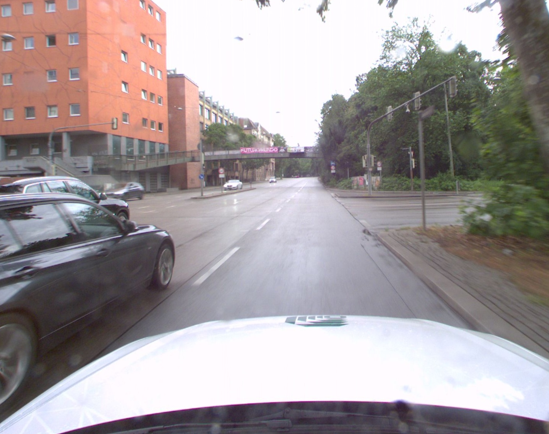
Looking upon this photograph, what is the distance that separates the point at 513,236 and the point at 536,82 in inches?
133

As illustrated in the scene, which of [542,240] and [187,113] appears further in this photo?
[187,113]

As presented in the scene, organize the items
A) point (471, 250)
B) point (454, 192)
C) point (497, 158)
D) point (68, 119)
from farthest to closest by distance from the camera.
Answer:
point (68, 119), point (454, 192), point (497, 158), point (471, 250)

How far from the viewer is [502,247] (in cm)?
687

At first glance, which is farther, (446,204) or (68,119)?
(68,119)

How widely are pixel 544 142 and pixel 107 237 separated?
856cm

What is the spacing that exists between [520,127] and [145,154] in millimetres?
51249

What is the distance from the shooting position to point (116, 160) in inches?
1865

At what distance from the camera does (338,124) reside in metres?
47.6

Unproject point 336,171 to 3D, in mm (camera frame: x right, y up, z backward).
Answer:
(8121, 5766, -47002)

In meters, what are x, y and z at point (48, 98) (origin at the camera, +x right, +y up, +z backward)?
(-25.08, 13.23, -43.31)

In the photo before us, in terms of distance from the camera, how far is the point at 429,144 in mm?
41270

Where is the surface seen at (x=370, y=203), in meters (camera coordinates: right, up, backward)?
(5.50, 0.78, -20.99)

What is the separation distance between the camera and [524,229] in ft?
20.7

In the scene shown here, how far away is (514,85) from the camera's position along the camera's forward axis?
30.2ft

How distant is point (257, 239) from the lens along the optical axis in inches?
383

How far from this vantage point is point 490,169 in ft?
27.5

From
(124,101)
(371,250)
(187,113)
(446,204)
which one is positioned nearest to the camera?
(371,250)

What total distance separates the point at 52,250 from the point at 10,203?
48cm

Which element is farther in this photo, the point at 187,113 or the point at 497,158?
the point at 187,113

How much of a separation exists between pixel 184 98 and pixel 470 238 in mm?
62482

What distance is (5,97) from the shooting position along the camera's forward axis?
44.5 metres

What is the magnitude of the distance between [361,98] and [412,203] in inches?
1345
